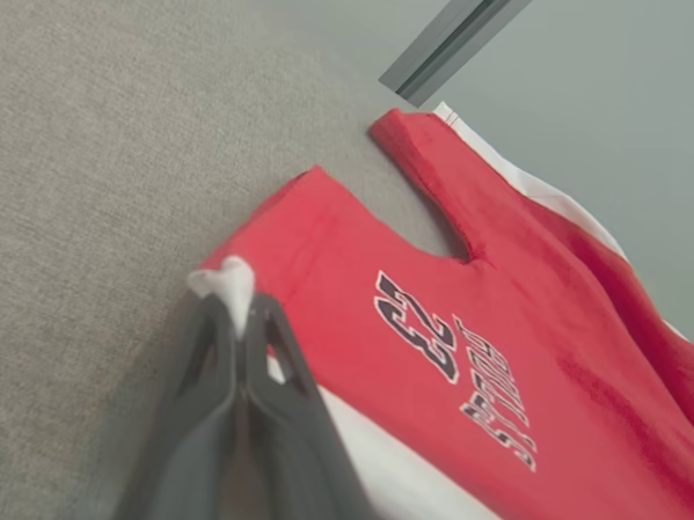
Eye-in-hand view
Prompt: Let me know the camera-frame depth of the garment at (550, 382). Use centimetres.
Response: 24.2 centimetres

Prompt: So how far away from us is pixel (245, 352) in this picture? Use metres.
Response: 0.087 metres

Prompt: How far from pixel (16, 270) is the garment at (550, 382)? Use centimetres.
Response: 20.3 centimetres

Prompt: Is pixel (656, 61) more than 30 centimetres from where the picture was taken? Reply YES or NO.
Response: YES

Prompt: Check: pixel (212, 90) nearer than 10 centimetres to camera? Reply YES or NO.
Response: NO

